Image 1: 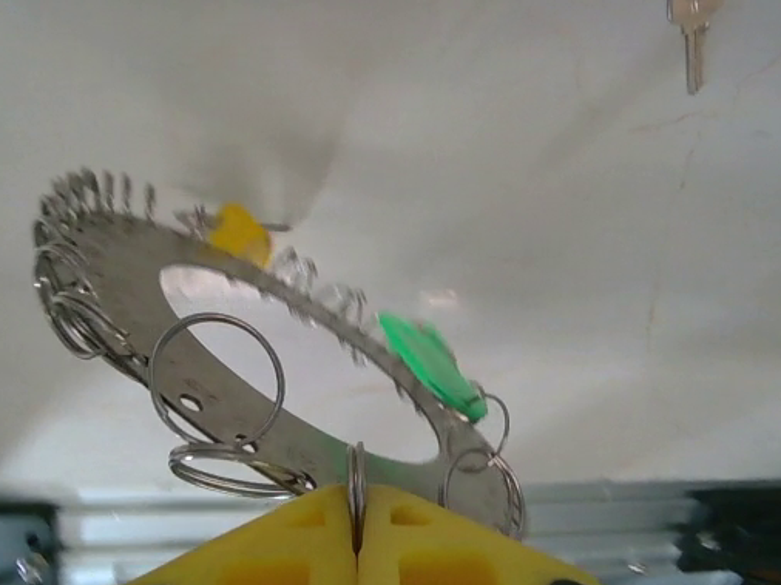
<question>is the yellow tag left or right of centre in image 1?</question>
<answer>left</answer>
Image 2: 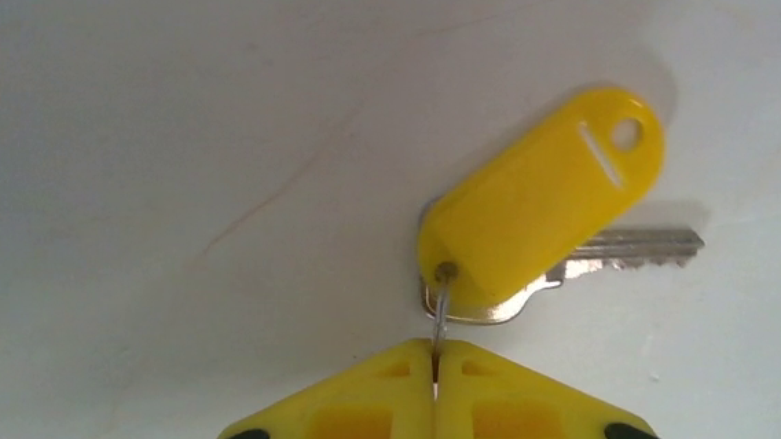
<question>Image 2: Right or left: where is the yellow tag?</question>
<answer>right</answer>
